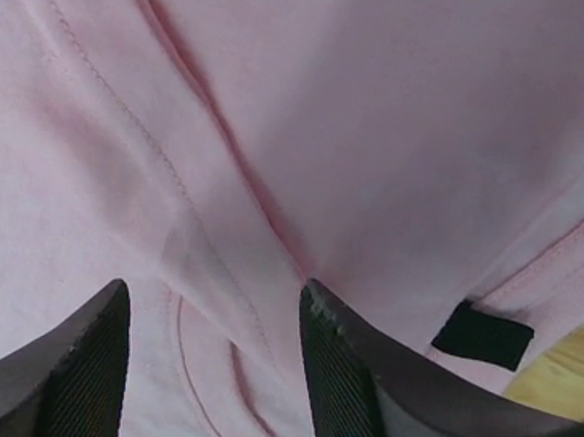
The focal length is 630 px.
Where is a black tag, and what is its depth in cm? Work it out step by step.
Pixel: (475, 334)
Opposite edges: (447, 323), (522, 354)
Size in the image = √((522 − 447)² + (354 − 323)²) = 81 px
True size ≈ 2.1 cm
Distance from the camera = focal length × true size / size in the image = 630 × 2.1 / 81 = 16.3 cm
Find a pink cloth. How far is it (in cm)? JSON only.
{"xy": [414, 66], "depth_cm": 13.3}
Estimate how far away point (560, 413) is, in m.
0.172
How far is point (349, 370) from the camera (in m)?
0.092
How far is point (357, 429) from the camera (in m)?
0.087
